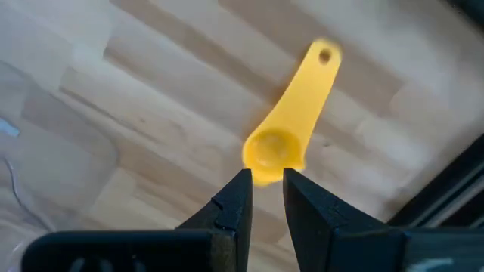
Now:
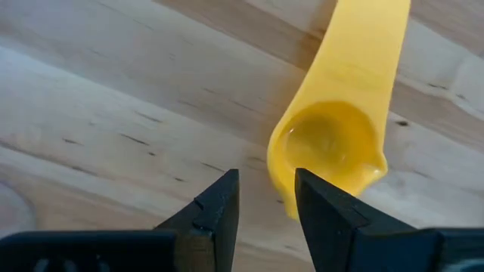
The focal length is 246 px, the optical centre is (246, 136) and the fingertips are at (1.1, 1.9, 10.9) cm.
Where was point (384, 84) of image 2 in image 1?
[309, 124]
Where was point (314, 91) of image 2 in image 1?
[274, 120]
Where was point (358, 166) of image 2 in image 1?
[291, 163]
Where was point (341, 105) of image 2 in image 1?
[286, 131]
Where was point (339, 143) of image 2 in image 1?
[283, 150]
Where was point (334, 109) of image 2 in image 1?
[282, 133]
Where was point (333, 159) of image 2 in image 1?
[279, 158]
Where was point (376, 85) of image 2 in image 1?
[305, 124]
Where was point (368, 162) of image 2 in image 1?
[296, 162]
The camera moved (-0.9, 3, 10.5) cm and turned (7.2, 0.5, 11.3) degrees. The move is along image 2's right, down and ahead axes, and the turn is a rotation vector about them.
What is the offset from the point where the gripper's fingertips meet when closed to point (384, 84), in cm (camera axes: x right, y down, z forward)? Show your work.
In image 1: (309, 124)
Lens distortion: small
With the camera's turn undone = (309, 124) rotated by (-7.2, -0.5, -11.3) degrees = (306, 143)
Parallax in x = 306 − 384 = -78 px
Pixels from centre = 306 − 246 = 60 px
Depth = (focal length × move right − pixels from centre × move ahead) / parallax = (246 × (-0.9) − 60 × 10.5) / (-78) = (-221.4 − 630) / (-78) = -851.4 / (-78) = 10.9 cm
Right of the camera = (x − centre x) × depth / focal length = (384 − 246) × 10.9 / 246 = 6.1 cm
Down from the camera = (y − centre y) × depth / focal length = (84 − 136) × 10.9 / 246 = -2.3 cm
Offset = (right, down, depth) − fingertips = (6.1, -2.3, 10.9) − (1.1, 1.9, 10.9) = (5.0, -4.2, 0.0) cm
Between the fingers? no
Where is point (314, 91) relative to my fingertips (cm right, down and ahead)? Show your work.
In image 1: (274, 120)
Lens distortion: small
With the camera's turn undone = (274, 120) rotated by (-7.2, -0.5, -11.3) degrees = (271, 146)
Parallax in y = 146 − 91 = 55 px
Pixels from centre = 146 − 136 = 10 px
Depth = (focal length × move down − pixels from centre × move ahead) / parallax = (246 × 3 − 10 × 10.5) / 55 = (738 − 105) / 55 = 633 / 55 = 11.5 cm
Right of the camera = (x − centre x) × depth / focal length = (314 − 246) × 11.5 / 246 = 3.2 cm
Down from the camera = (y − centre y) × depth / focal length = (91 − 136) × 11.5 / 246 = -2.1 cm
Offset = (right, down, depth) − fingertips = (3.2, -2.1, 11.5) − (1.1, 1.9, 10.9) = (2.1, -4.0, 0.6) cm
Between the fingers? no
